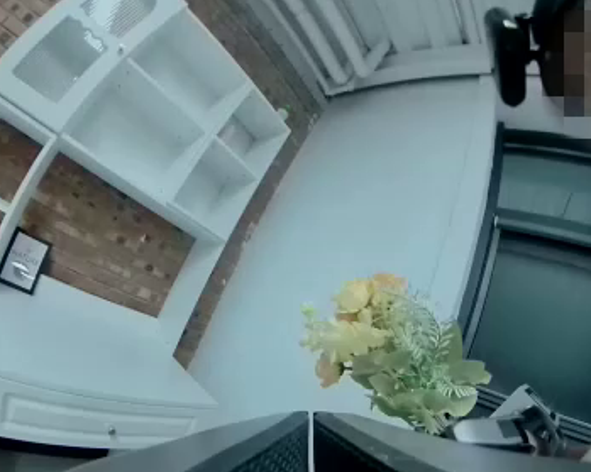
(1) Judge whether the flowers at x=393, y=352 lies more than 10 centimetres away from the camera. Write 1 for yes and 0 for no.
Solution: 1
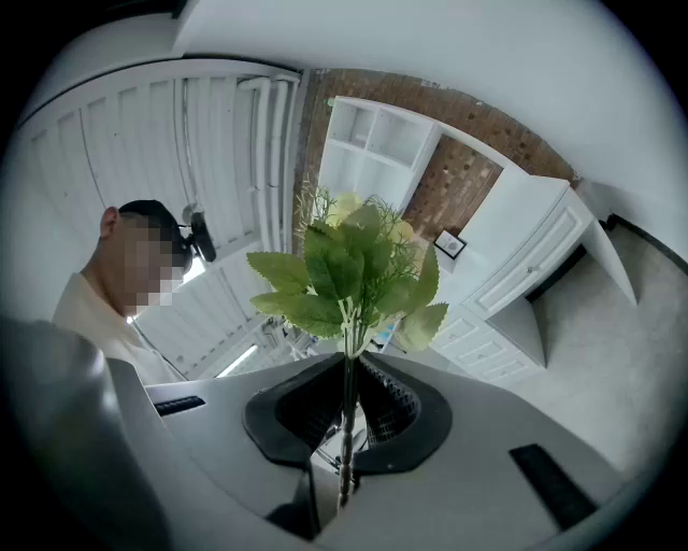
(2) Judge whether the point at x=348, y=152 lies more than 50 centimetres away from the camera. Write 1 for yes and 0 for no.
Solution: 1
